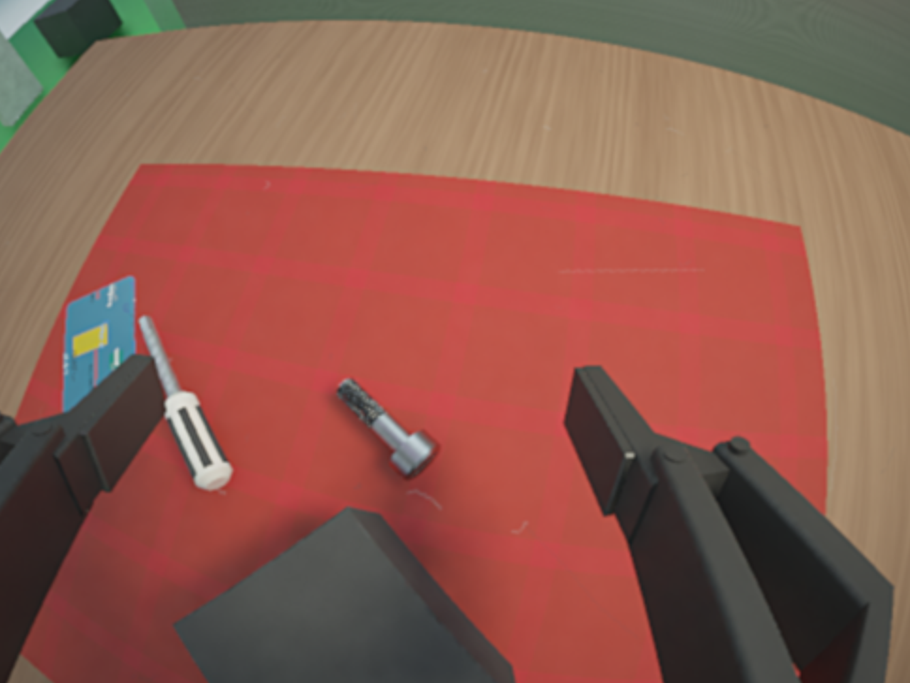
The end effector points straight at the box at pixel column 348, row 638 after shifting 0.3cm left and 6.9cm down.
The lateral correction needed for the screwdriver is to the left.
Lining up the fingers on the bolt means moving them 0.7cm right and 4.9cm down.
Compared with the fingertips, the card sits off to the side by 16.0cm left.
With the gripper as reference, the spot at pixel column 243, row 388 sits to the left.
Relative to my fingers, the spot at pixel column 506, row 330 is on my right.
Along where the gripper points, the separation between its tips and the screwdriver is 5.9cm.
